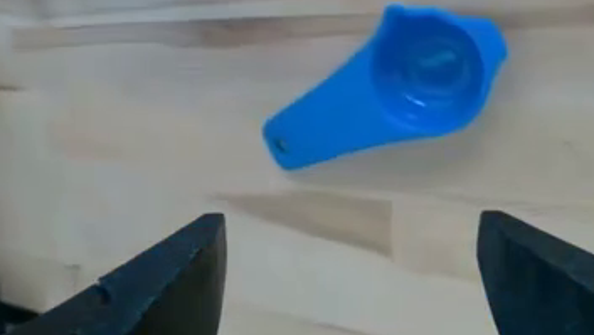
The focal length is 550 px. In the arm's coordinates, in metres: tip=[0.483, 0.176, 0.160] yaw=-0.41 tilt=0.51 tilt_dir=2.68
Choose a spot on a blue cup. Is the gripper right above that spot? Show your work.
Blue cup: at (396, 90)
Spot straight below the gripper: (507, 81)
Offset right in the image ≈ -0.044 m
Offset up in the image ≈ -0.006 m
Image right, in the arm's axes = (cos(yaw), sin(yaw)) = (cos(-0.41), sin(-0.41)) = (0.917, -0.399)
Image up, in the arm's axes = (-sin(yaw), cos(yaw)) = (0.399, 0.917)
Move = offset right · image right + offset up · image up = -0.044 · (0.917, -0.399) + (-0.006) · (0.399, 0.917) = (-0.043, 0.012) m
Goal = tip + move = (0.483, 0.176) + (-0.043, 0.012) = (0.440, 0.188) m
Length of the move = √((-0.043)² + 0.012²) = 0.045 m
Lined up (within 0.02 m)? 0.045 ≥ 0.02, so no
